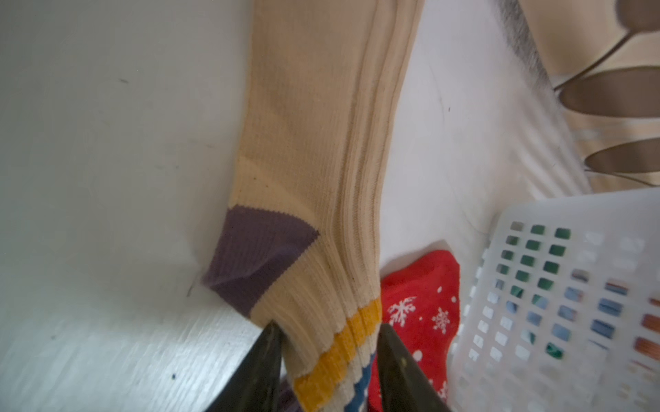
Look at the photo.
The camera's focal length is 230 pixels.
In tool coordinates, the vertical delta from the gripper's pointing axis to the bent diamond sock at x=278, y=243 is 31mm up.
The side offset from the fingertips to the bent diamond sock at x=278, y=243 works out to 21mm to the left.
Laterally, the red sock at x=420, y=289 lies away from the gripper tips by 59mm to the right.
The axial distance from the jaws to the red sock at x=420, y=289 is 47mm.
